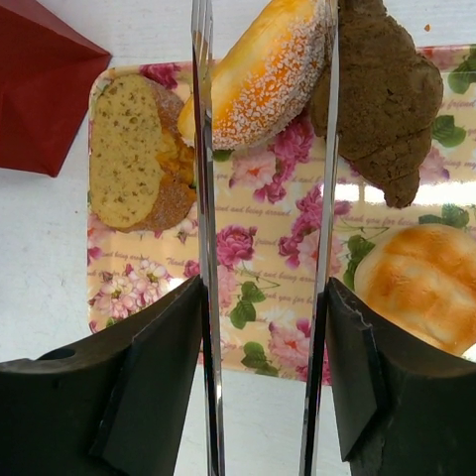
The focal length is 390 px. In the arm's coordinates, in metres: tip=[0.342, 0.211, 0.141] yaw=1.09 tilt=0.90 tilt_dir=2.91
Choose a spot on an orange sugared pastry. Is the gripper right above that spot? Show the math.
Orange sugared pastry: pixel (266, 76)
Where the gripper would land: (322, 265)
Error right in the picture ≈ -0.019 m
Error up in the picture ≈ 0.103 m
Picture right, in the arm's axes = (cos(yaw), sin(yaw)) = (cos(1.09), sin(1.09)) = (0.462, 0.887)
Picture up, in the arm's axes = (-sin(yaw), cos(yaw)) = (-0.887, 0.462)
Move = error right × picture right + error up × picture up = -0.019 × (0.462, 0.887) + 0.103 × (-0.887, 0.462) = (-0.100, 0.031) m
Target = tip + move = (0.342, 0.211) + (-0.100, 0.031) = (0.242, 0.242) m
Length of the move = √((-0.100)² + 0.031²) = 0.105 m
Lined up (within 0.02 m)? 0.105 ≥ 0.02, so no
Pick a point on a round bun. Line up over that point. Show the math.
Round bun: pixel (426, 278)
Where the gripper would land: (322, 265)
Error right in the picture ≈ 0.064 m
Error up in the picture ≈ -0.002 m
Picture right, in the arm's axes = (cos(yaw), sin(yaw)) = (cos(1.09), sin(1.09)) = (0.462, 0.887)
Picture up, in the arm's axes = (-sin(yaw), cos(yaw)) = (-0.887, 0.462)
Move = error right × picture right + error up × picture up = 0.064 × (0.462, 0.887) + (-0.002) × (-0.887, 0.462) = (0.031, 0.056) m
Target = tip + move = (0.342, 0.211) + (0.031, 0.056) = (0.373, 0.267) m
Length of the move = √(0.031² + 0.056²) = 0.064 m
Lined up before moving (within 0.02 m)? 0.064 ≥ 0.02, so no
